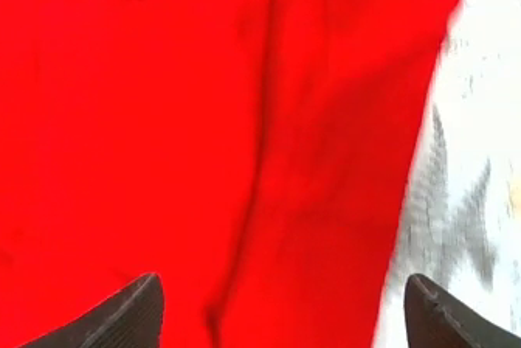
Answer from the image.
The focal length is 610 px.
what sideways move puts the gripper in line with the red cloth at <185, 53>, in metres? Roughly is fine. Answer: 0.04 metres left
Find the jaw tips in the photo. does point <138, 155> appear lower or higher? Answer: higher
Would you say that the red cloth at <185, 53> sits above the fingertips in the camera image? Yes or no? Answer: yes
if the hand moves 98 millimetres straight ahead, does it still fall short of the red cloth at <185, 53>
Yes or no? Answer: yes
